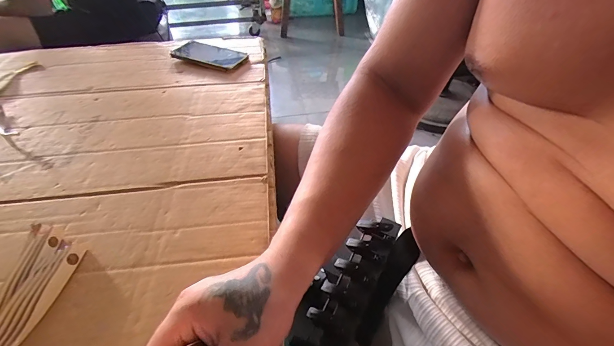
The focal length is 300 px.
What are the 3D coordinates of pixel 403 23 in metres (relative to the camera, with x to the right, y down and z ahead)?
(0.086, -0.134, 0.269)

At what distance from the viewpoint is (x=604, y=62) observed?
0.542ft

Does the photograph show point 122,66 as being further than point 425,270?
Yes

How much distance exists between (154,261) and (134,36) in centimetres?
114.8

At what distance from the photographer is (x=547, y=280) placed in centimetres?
21.0

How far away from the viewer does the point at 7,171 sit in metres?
0.417

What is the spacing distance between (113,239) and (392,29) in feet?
1.209

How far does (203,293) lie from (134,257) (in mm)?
157

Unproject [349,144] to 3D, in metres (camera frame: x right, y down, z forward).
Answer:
(0.041, -0.027, 0.291)

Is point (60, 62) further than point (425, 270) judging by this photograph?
Yes

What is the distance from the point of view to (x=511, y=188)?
0.228m

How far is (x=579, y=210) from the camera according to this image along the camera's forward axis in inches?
7.58

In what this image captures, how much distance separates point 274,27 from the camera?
1854 millimetres

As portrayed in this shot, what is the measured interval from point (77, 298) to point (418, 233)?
0.343 meters

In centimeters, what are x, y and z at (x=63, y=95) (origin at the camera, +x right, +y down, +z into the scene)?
(-44.7, -14.3, 55.4)

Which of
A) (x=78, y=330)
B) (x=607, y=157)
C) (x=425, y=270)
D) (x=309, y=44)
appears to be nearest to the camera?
(x=607, y=157)

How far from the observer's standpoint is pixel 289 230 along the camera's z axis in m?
0.251

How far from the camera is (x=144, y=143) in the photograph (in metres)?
0.455

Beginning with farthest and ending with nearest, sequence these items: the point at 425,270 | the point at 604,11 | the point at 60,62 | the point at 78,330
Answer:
the point at 60,62 > the point at 425,270 > the point at 78,330 > the point at 604,11

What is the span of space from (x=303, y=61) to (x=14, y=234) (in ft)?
4.807

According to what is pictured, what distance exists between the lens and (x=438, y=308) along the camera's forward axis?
0.310 m

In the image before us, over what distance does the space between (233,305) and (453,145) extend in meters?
0.247
